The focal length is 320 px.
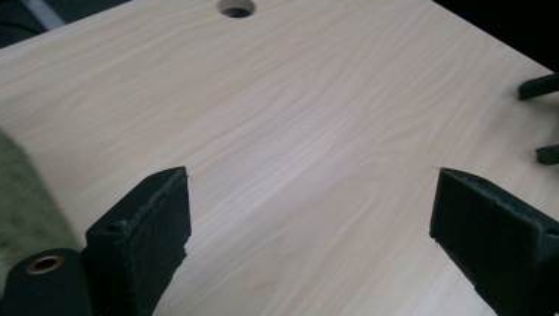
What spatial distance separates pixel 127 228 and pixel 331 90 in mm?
319

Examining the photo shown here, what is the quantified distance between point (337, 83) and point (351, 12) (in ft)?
0.455

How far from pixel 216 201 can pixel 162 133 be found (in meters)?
0.087

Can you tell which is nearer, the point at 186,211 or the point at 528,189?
the point at 186,211

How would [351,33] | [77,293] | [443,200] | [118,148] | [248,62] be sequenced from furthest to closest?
1. [351,33]
2. [248,62]
3. [118,148]
4. [443,200]
5. [77,293]

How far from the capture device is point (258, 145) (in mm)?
309

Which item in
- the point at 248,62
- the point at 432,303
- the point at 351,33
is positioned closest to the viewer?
the point at 432,303

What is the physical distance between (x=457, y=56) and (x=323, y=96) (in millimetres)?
206

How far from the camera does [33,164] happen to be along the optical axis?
0.890ft

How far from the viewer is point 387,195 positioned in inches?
11.71

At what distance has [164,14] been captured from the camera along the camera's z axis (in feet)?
1.289

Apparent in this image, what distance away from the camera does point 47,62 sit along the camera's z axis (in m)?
0.334

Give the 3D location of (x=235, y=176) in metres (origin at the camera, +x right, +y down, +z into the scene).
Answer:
(-0.040, 0.017, 0.289)

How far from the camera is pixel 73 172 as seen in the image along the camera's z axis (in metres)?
0.275

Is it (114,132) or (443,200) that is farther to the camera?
(114,132)

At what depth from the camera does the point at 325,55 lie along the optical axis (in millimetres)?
388

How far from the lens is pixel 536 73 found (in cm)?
41.5

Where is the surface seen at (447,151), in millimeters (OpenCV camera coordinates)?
(177, -7, 334)

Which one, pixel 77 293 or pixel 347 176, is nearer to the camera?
pixel 77 293

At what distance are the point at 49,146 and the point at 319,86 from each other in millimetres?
269

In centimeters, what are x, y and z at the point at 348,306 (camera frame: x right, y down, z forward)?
(5.4, 11.5, 24.3)

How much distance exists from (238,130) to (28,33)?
4.334ft

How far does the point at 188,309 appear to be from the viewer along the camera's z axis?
23.0 centimetres
